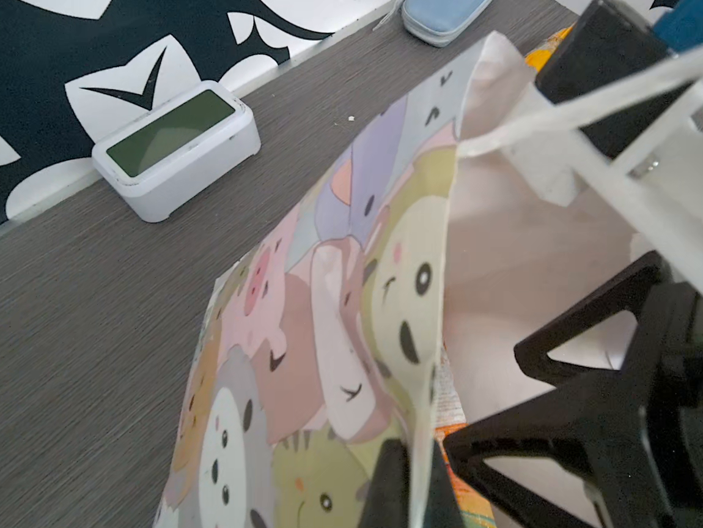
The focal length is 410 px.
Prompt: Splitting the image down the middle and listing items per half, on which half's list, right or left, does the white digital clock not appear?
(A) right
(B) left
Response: A

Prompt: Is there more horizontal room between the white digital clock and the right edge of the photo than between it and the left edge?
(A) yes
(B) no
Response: A

